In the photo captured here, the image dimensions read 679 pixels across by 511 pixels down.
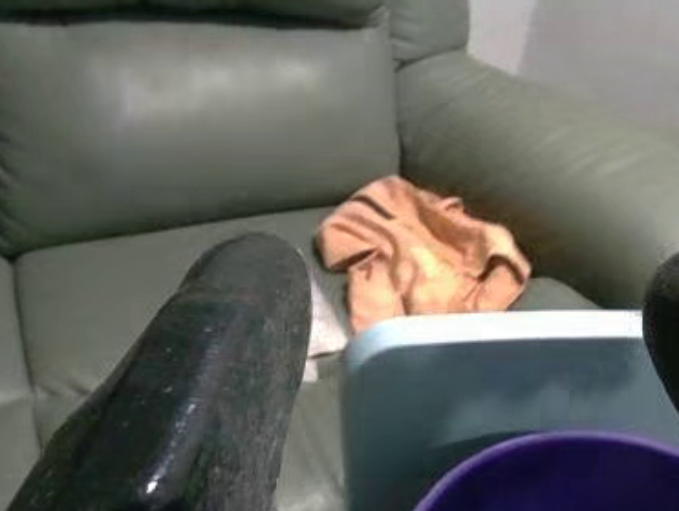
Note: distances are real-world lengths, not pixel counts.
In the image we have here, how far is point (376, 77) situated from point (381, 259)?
0.303 metres

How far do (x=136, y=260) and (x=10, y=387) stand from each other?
216mm

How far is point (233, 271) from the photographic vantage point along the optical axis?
0.292 feet

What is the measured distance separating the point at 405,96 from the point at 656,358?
994mm

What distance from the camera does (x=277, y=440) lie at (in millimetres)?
93

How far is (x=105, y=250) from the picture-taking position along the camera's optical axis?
0.886 m

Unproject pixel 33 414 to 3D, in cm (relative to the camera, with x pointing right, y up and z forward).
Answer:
(-24.9, -13.0, 65.3)

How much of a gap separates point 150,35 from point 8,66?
158 mm

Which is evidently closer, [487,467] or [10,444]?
[487,467]

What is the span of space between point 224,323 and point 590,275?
80.3cm

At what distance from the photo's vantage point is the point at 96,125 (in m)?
0.875

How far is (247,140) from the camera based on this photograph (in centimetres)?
92.6

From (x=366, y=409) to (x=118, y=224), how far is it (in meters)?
0.538

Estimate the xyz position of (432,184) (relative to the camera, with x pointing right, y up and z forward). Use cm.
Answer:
(12.9, 9.8, 101.2)

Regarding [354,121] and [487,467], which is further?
[354,121]

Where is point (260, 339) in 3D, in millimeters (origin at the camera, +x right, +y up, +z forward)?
(-8, -8, 78)

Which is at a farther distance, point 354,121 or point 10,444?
point 354,121

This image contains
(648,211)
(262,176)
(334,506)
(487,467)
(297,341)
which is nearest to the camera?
(297,341)

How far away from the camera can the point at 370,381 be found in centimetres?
44.5

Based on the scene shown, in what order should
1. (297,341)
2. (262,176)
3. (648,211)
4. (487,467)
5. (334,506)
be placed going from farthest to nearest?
(262,176) > (648,211) > (334,506) > (487,467) > (297,341)

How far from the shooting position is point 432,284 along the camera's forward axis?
2.739 ft

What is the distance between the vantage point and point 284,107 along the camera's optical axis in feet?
3.098

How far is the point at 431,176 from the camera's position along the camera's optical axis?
1010 mm
